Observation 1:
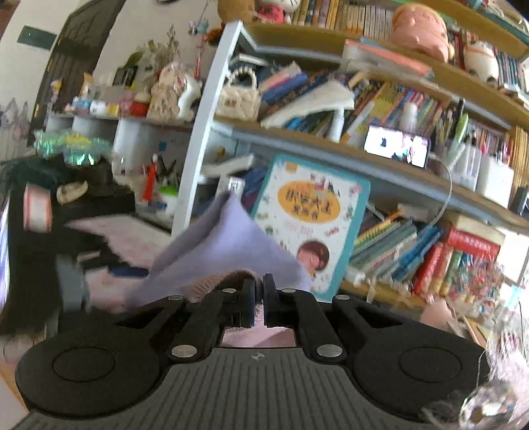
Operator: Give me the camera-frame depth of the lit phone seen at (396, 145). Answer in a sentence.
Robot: The lit phone seen at (396, 145) is at a depth of 46.3cm.
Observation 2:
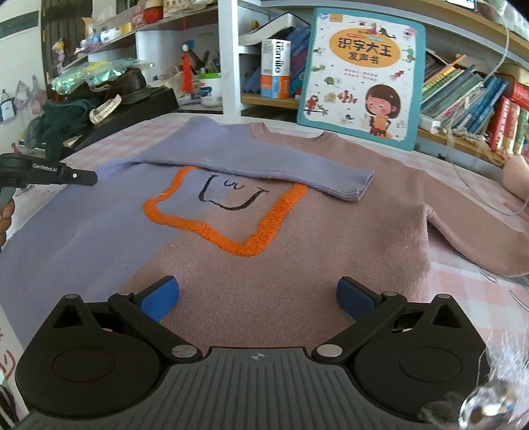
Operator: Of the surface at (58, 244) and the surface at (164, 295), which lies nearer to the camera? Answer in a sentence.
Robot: Looking at the surface at (58, 244) and the surface at (164, 295), the camera sits closer to the surface at (164, 295).
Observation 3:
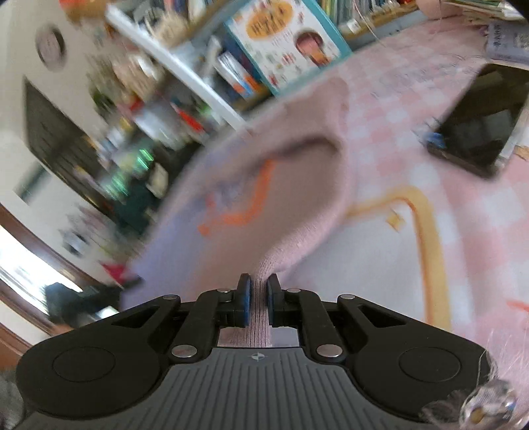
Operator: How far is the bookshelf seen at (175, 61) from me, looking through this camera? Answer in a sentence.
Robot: Judging by eye, the bookshelf seen at (175, 61) is 59.6cm from the camera.
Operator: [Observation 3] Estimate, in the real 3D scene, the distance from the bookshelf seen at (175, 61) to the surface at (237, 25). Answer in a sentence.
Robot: The real-world distance between the bookshelf seen at (175, 61) and the surface at (237, 25) is approximately 21.4cm.
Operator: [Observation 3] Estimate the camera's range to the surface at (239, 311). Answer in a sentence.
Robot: The camera is separated from the surface at (239, 311) by 8.8cm.
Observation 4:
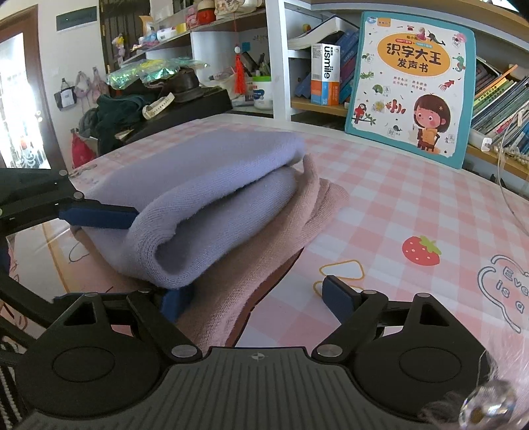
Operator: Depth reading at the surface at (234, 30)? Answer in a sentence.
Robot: The picture puts the surface at (234, 30) at a depth of 74.0cm.
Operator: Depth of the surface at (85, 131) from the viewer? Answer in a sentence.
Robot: The picture puts the surface at (85, 131) at a depth of 65.2cm.
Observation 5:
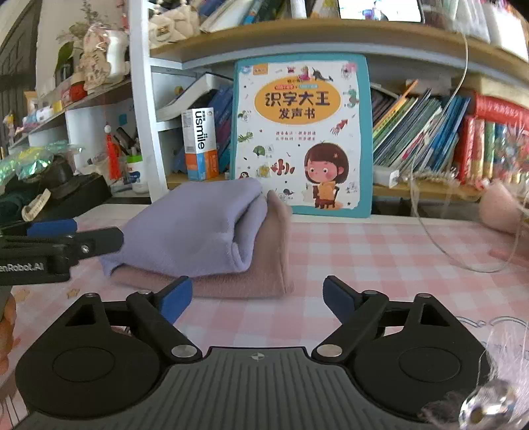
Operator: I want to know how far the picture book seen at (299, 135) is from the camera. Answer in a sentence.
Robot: The camera's distance to the picture book seen at (299, 135) comes out to 38.2cm.
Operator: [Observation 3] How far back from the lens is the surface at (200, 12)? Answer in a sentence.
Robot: Measured from the camera, the surface at (200, 12) is 47.1cm away.
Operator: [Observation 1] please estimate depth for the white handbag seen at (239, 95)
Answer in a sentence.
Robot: The depth at the white handbag seen at (239, 95) is 55.0cm.
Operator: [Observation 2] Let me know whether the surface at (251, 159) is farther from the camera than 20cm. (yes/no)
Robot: Yes.
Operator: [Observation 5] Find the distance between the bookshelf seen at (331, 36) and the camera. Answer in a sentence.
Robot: The bookshelf seen at (331, 36) sits 34.2cm from the camera.
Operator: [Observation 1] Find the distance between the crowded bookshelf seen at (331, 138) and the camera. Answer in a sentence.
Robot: The estimated depth of the crowded bookshelf seen at (331, 138) from the camera is 53.1cm.
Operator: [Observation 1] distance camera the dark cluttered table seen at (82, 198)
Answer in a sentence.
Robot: The dark cluttered table seen at (82, 198) has a depth from the camera of 54.9cm.
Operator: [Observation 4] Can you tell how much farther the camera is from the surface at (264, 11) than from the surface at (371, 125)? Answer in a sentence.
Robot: Compared with the surface at (371, 125), the surface at (264, 11) is farther from the lens by 6.6cm.
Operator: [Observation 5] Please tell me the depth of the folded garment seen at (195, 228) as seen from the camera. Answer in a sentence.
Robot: From the lens, the folded garment seen at (195, 228) is about 25.6cm away.
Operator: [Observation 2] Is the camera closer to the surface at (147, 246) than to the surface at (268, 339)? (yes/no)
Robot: No.
